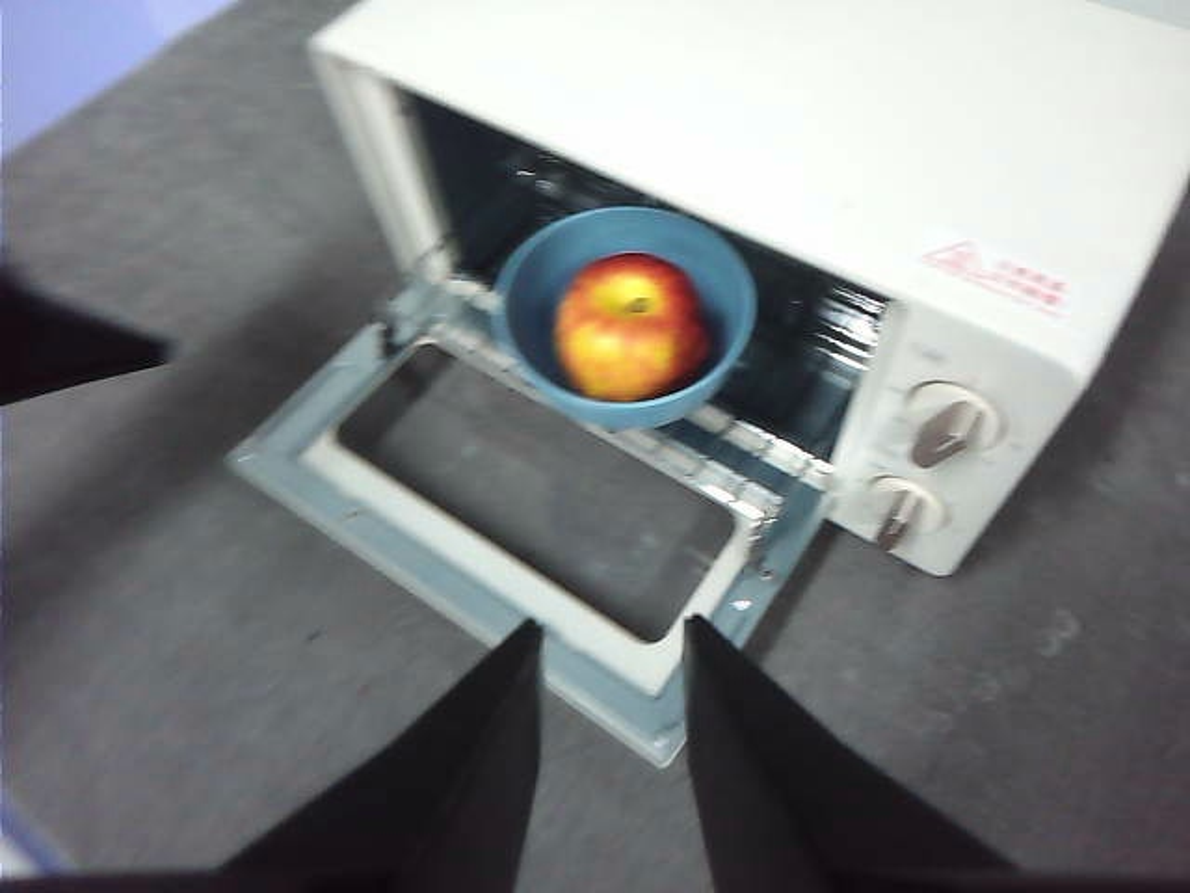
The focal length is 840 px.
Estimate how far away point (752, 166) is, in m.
0.332
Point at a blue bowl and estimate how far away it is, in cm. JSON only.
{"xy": [534, 278], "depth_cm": 41.6}
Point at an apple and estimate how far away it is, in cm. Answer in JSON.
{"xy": [629, 326], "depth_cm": 37.1}
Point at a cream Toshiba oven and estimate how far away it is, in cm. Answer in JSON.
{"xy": [943, 185], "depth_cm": 32.0}
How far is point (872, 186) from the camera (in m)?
0.322
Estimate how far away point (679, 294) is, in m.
0.382
